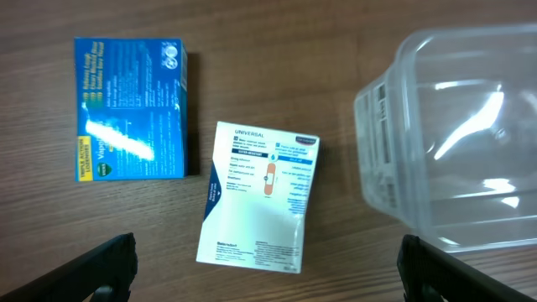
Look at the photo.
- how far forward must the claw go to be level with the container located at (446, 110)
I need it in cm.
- 18.0 centimetres
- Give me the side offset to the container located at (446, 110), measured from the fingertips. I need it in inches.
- Right by 6.7 inches
